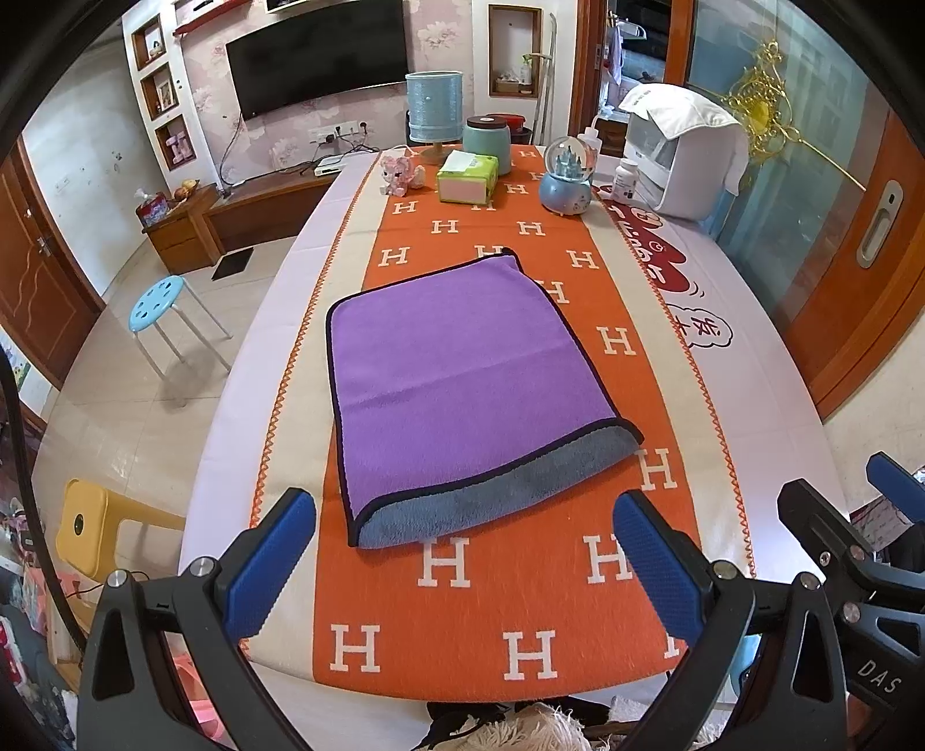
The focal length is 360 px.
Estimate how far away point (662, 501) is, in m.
0.306
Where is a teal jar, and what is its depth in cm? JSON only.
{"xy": [488, 141], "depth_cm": 62.1}
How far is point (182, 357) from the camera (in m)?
1.438
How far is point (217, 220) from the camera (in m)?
1.749
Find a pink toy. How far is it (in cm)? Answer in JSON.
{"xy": [399, 172], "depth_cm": 62.2}
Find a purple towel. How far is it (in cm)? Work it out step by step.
Pixel: (457, 382)
Endpoints: (335, 434), (590, 360)
Span in the image = √((590 − 335)² + (434 − 360)²) = 266 px
Actual span ≈ 29.7 cm
Distance = focal length × actual span / span in the image = 360 × 29.7 / 266 = 40.2 cm
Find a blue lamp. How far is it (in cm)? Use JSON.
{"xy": [435, 114], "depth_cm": 64.1}
